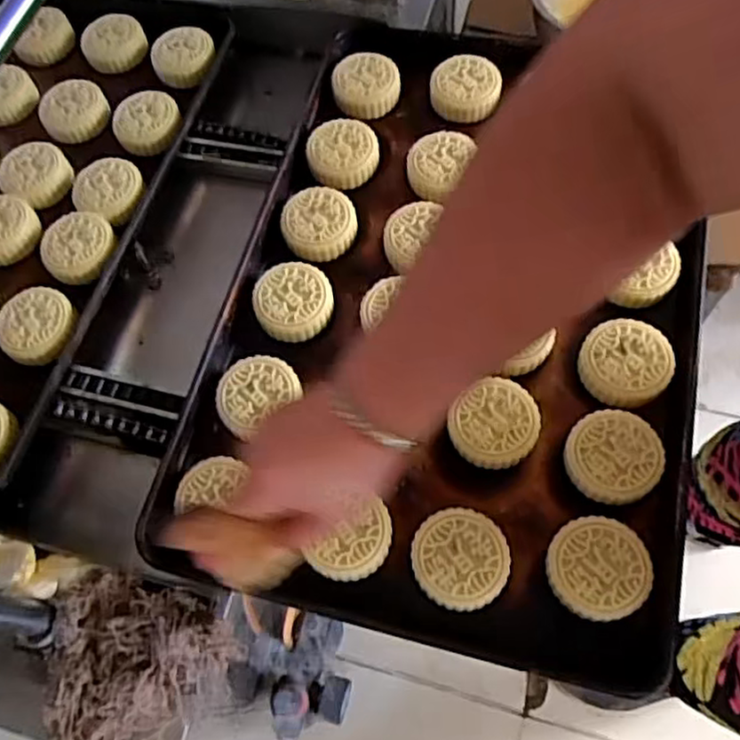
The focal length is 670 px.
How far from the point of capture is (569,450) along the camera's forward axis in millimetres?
525

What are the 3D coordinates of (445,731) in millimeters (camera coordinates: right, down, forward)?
(118, 563, 1040)

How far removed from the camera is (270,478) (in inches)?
14.21

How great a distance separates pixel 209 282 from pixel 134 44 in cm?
33.7

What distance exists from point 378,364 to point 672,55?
0.628 ft

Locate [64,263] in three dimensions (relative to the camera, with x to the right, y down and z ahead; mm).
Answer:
(-292, -102, 638)

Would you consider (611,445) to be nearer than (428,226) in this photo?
Yes

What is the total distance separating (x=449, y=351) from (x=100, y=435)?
0.379 m

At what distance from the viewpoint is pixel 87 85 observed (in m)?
0.741

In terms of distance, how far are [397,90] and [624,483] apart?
0.458 metres

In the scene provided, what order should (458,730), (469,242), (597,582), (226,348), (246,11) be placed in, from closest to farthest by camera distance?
(469,242) < (597,582) < (226,348) < (246,11) < (458,730)

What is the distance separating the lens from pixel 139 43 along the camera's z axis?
785 mm

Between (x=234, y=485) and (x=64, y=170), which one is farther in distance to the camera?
(x=64, y=170)

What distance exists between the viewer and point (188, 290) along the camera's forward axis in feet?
2.201

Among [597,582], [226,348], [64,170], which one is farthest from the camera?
[64,170]

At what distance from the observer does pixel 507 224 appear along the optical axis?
0.318 m

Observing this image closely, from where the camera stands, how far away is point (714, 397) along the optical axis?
1301mm

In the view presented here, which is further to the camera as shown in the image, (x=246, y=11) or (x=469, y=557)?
(x=246, y=11)

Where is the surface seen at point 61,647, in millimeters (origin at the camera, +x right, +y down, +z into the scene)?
(-236, 213, 508)

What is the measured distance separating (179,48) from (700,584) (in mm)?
1168

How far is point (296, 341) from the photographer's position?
60.6cm

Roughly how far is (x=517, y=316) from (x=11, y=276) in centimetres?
54.8

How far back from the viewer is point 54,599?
1.705ft
